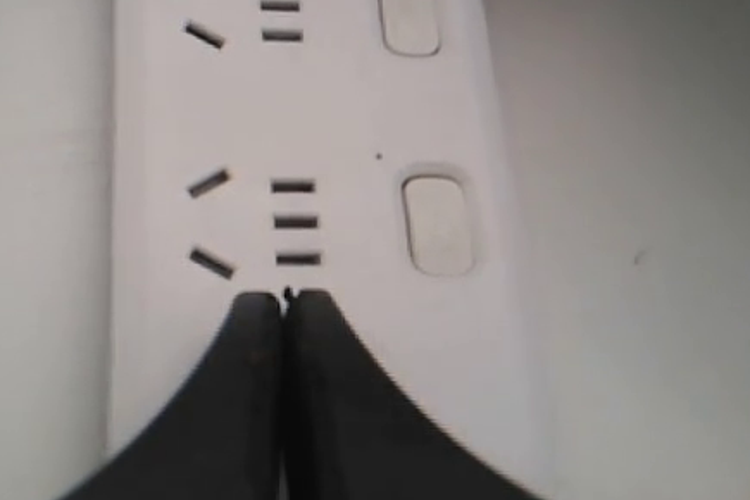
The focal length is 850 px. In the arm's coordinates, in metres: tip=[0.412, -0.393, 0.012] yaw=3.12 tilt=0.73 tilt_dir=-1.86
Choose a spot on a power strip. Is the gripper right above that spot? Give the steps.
Power strip: at (307, 131)
Where the gripper would land: (240, 404)
Error right in the picture ≈ 0.008 m
Error up in the picture ≈ 0.045 m
Picture right, in the arm's axes = (cos(yaw), sin(yaw)) = (cos(3.12), sin(3.12)) = (-1.000, 0.022)
Picture up, in the arm's axes = (-sin(yaw), cos(yaw)) = (-0.022, -1.000)
Move = error right × picture right + error up × picture up = 0.008 × (-1.000, 0.022) + 0.045 × (-0.022, -1.000) = (-0.009, -0.045) m
New position = tip + move = (0.412, -0.393) + (-0.009, -0.045) = (0.403, -0.438) m
Distance to move = √((-0.009)² + (-0.045)²) = 0.046 m
Lined up (within 0.02 m)? 0.046 ≥ 0.02, so no
